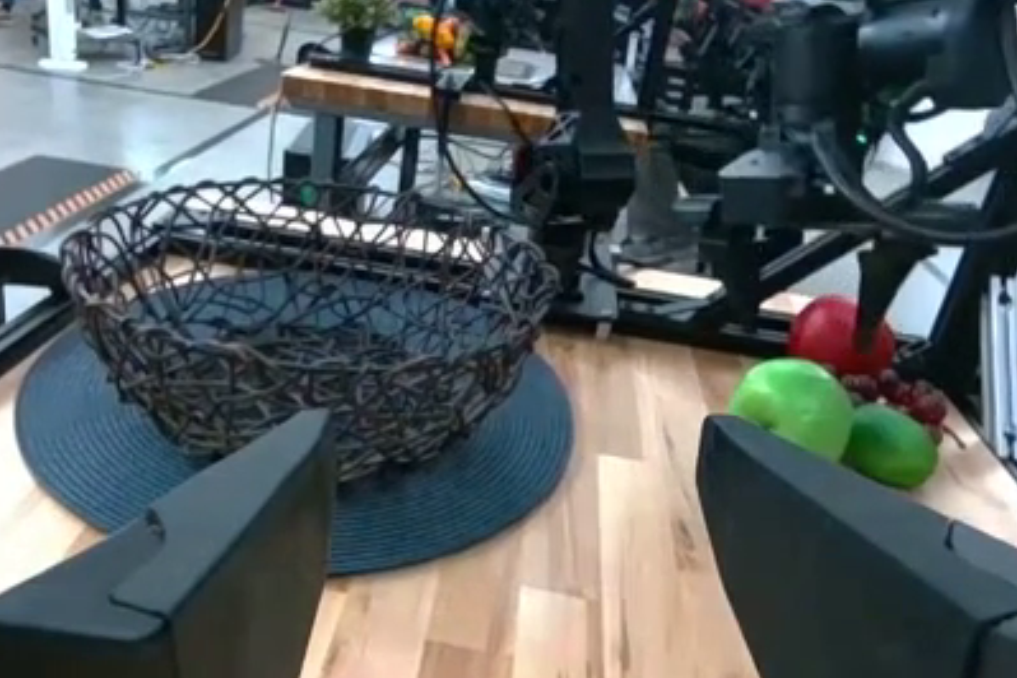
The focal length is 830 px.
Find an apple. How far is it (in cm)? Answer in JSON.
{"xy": [791, 396], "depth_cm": 53.9}
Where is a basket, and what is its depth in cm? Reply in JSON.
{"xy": [263, 307], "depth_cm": 67.8}
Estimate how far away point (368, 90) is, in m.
1.691
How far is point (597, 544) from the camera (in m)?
0.481
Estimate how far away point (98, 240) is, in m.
0.545
